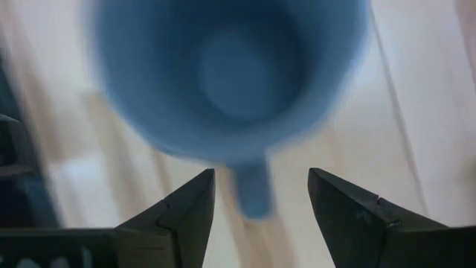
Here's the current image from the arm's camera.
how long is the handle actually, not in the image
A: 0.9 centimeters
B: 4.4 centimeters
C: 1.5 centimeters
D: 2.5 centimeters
B: 4.4 centimeters
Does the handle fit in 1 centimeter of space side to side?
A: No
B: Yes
A: No
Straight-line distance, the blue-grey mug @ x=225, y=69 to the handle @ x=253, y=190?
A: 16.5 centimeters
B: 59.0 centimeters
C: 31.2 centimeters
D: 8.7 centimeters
D: 8.7 centimeters
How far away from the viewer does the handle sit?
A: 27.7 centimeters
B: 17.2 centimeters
B: 17.2 centimeters
